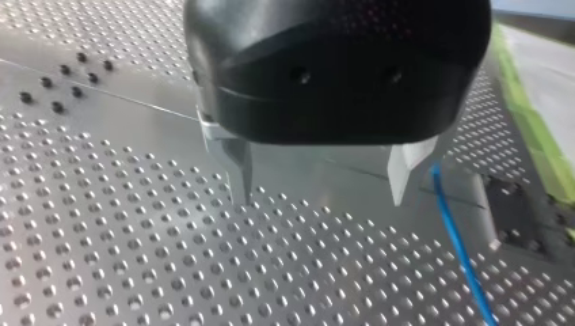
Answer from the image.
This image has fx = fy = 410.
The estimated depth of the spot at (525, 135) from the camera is 55.4 centimeters.
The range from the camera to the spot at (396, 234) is 35.8 centimeters.
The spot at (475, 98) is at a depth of 60.2 centimeters.
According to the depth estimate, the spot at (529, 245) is 38.1 centimeters from the camera.
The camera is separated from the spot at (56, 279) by 26.0 centimeters.
